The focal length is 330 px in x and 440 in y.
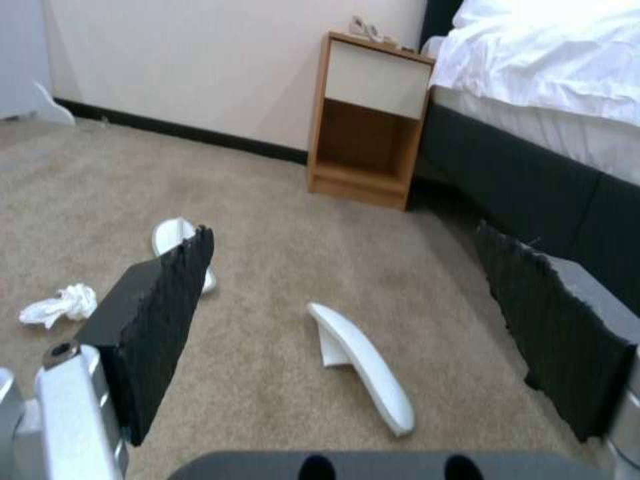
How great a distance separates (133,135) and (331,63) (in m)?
0.868

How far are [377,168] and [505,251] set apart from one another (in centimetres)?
135.9

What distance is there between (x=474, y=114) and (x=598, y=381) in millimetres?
972

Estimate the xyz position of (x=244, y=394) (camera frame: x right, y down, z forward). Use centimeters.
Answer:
(-11.9, 18.1, 49.9)

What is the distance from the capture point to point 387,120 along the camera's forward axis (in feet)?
4.811

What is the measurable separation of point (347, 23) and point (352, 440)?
4.116 ft

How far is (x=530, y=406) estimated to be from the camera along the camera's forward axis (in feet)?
1.959

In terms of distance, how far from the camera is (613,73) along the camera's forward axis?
19.56 inches

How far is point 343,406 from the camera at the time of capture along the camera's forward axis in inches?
20.44

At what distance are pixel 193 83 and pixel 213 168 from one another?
365mm

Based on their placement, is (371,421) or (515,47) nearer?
(371,421)

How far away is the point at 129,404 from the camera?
73mm

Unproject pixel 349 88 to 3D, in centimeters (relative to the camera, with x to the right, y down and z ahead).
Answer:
(9.8, -39.2, 115.2)

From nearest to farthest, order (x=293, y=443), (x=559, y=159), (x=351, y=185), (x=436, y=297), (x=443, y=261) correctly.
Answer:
(x=293, y=443), (x=559, y=159), (x=436, y=297), (x=443, y=261), (x=351, y=185)

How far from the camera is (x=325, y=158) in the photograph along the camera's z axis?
4.606ft

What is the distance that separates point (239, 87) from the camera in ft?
4.675

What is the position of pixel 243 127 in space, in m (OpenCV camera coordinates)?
(-0.356, -0.373, 1.482)

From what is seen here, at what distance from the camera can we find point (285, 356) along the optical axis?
580 mm

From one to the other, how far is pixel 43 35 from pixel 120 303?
1746mm

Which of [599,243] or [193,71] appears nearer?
[599,243]

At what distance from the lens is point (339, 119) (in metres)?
1.454

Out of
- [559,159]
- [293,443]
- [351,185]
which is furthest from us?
[351,185]

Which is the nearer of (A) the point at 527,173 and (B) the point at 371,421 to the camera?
(B) the point at 371,421
